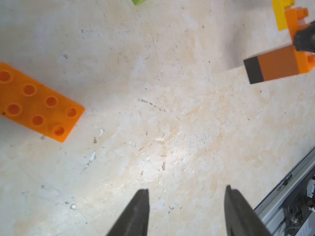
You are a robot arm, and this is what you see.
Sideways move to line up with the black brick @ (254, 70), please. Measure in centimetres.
8.7 to the right

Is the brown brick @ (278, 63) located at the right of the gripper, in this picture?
yes

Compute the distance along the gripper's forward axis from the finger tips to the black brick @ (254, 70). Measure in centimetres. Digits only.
14.7

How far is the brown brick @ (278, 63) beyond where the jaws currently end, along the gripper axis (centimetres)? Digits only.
12.8

